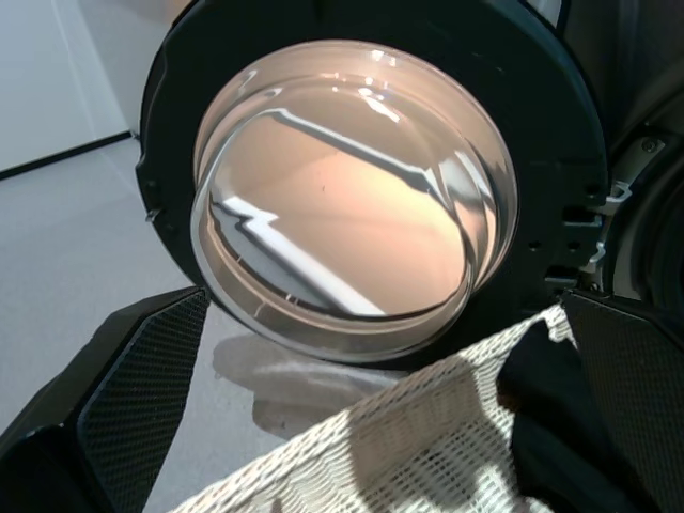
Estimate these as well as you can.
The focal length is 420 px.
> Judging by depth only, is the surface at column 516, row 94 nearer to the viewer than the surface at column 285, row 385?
yes
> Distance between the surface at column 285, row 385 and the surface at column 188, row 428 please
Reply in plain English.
A string stretched from the surface at column 285, row 385 to the surface at column 188, row 428 would measure 7.0 inches.
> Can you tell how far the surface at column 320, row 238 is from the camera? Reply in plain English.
From the lens, the surface at column 320, row 238 is about 13.4 inches away.
